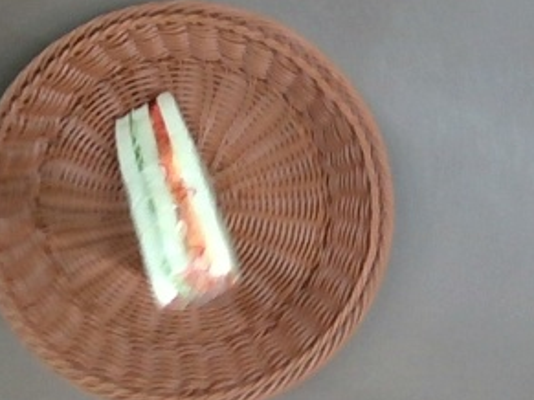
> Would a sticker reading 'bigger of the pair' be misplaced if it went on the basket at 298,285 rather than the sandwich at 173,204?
no
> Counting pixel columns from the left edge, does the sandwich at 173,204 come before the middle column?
yes
